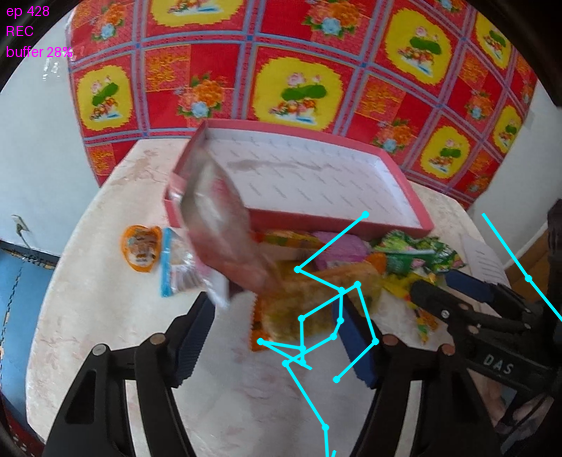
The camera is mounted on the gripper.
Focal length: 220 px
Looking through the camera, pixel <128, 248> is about 138 millimeters away.
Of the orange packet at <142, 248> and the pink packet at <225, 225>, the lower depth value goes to the pink packet.
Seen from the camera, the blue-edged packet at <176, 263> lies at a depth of 133 millimeters.
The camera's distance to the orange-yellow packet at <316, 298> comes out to 120 millimeters.
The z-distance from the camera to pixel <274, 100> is 243 millimeters.
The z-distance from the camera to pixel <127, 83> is 188 millimeters.
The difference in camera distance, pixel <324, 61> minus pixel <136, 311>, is 70 millimeters.
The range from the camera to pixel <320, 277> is 126 millimeters.
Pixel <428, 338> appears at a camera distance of 149 millimeters.
